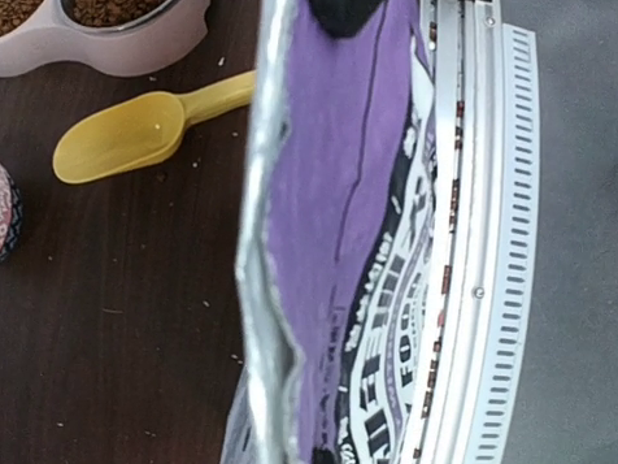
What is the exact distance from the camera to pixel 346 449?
108mm

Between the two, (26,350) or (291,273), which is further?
(26,350)

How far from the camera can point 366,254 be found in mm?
105

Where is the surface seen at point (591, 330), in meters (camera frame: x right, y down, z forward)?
(0.274, 0.093, 0.355)

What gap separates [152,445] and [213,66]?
1.158ft

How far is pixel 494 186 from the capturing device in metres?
0.37

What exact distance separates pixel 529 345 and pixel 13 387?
1.631 feet

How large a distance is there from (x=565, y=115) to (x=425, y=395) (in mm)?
307

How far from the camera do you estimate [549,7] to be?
39.9 cm

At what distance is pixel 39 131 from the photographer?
0.38m

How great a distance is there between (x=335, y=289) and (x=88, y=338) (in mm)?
345

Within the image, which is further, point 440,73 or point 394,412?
point 440,73

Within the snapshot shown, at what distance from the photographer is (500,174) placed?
374mm

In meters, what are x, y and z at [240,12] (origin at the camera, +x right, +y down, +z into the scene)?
(-0.067, -0.218, 0.394)

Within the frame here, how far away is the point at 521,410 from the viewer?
347mm

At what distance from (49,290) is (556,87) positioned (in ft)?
1.77

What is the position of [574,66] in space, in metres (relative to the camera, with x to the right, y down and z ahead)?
(0.285, -0.178, 0.389)

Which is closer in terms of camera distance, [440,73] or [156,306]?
[156,306]

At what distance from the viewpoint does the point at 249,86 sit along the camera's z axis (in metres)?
0.35

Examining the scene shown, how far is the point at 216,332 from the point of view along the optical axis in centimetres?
35.7

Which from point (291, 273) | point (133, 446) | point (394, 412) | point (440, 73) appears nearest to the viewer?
point (291, 273)

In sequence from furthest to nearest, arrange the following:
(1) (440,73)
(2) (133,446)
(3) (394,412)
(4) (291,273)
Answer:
(1) (440,73), (2) (133,446), (3) (394,412), (4) (291,273)

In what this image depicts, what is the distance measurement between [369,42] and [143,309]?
331 millimetres
